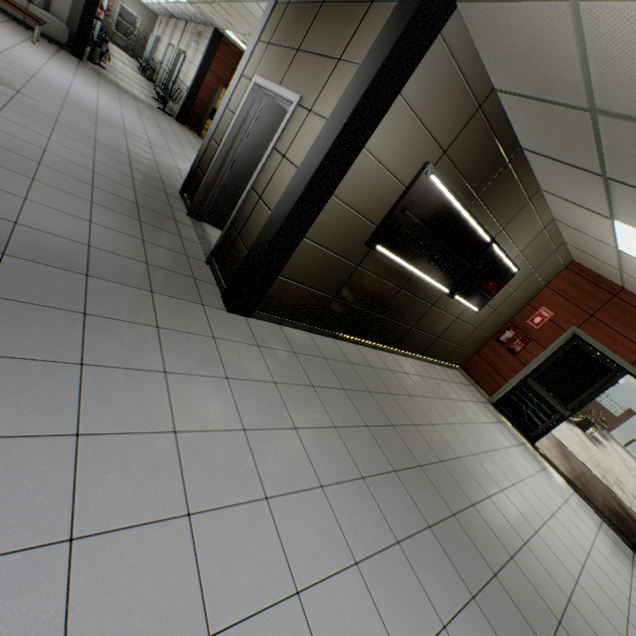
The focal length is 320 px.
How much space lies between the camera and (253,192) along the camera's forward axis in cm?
369

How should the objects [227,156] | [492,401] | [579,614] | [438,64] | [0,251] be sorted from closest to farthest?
[0,251] < [438,64] < [579,614] < [227,156] < [492,401]

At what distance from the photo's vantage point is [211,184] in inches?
190

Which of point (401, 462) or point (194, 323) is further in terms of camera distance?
point (401, 462)

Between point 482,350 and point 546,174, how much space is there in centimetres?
437

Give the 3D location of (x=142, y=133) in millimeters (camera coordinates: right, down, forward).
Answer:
(-4070, -4277, 7379)

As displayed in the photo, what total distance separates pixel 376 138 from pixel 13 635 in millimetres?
3649

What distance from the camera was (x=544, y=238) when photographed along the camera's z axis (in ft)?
17.9

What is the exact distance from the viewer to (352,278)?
4.02 m

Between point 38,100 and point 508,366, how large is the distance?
988 cm

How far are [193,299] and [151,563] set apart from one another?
231cm

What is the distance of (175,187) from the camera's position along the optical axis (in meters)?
5.74

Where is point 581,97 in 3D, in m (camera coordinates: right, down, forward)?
(2.04, -1.70, 2.46)

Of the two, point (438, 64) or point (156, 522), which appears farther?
point (438, 64)

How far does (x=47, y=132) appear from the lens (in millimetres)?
4297

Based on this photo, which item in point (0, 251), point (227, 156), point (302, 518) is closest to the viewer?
point (302, 518)

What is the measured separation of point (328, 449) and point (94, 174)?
4.50m

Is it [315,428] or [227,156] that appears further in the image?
[227,156]

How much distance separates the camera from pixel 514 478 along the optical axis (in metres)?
4.59

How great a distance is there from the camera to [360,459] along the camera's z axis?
2.85 meters

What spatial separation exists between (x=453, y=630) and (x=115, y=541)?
7.07ft

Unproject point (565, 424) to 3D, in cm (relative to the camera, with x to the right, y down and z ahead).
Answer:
(1139, 491, 1461)

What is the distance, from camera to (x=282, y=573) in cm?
171
